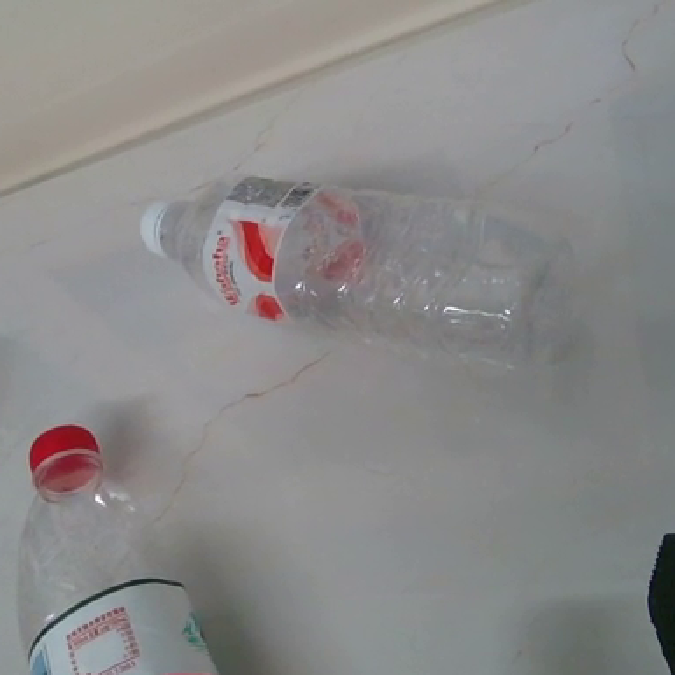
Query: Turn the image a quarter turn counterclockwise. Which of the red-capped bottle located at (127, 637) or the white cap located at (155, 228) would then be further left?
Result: the white cap
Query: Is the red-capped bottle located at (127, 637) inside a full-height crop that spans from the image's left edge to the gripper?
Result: yes
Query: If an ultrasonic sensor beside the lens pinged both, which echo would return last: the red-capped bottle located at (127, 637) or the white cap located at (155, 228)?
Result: the white cap
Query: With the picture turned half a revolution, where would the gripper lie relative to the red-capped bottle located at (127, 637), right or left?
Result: left
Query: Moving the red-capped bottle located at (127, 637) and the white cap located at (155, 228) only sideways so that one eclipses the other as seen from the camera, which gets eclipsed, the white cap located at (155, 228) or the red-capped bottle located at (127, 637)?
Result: the white cap
